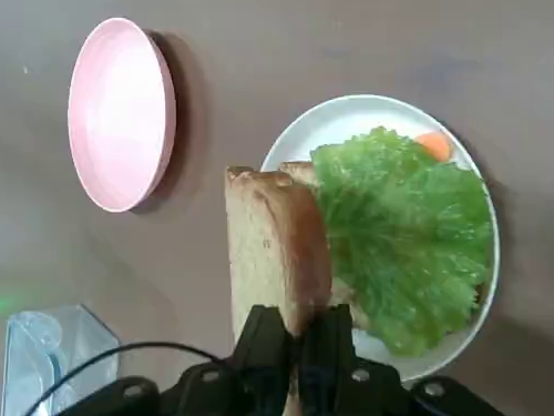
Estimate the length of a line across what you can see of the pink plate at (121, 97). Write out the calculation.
Actual size ≈ 19.4 cm
Opposite edges: (121, 18), (121, 211)
Size in pixels = 211 − 18 = 193 px
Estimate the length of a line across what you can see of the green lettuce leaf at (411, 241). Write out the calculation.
Actual size ≈ 12.2 cm
Opposite edges: (385, 130), (436, 346)
Size in pixels = √((436 − 385)² + (346 − 130)²) = 222 px
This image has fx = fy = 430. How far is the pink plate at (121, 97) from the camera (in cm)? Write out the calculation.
Depth = focal length × actual size / size in pixels = 430 × 19.4 / 193 = 43.2 cm
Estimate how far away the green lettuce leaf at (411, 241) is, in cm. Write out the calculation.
Depth = focal length × actual size / size in pixels = 430 × 12.2 / 222 = 23.6 cm
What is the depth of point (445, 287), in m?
0.218
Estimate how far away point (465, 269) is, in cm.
21.4
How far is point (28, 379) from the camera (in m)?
0.482
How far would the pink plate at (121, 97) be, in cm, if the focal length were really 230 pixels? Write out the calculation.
Depth = focal length × actual size / size in pixels = 230 × 19.4 / 193 = 23.1 cm
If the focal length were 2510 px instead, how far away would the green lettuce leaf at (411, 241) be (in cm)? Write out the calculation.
Depth = focal length × actual size / size in pixels = 2510 × 12.2 / 222 = 137.9 cm
